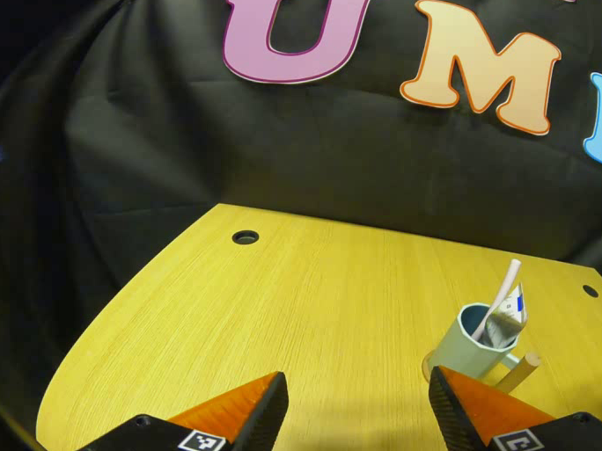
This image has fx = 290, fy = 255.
The spot at <307, 280> lies at roughly 454 millimetres from the camera.
Comparing how far the spot at <553, 256> and the spot at <538, 126> are from the camera, the farther is the spot at <553, 256>.
The depth offset of the spot at <318, 109> relative to the spot at <202, 293> is 95 millimetres.
The picture puts the spot at <371, 318> at a depth of 375 millimetres.
As far as I can tell, the spot at <291, 319> is 373 millimetres from the camera.
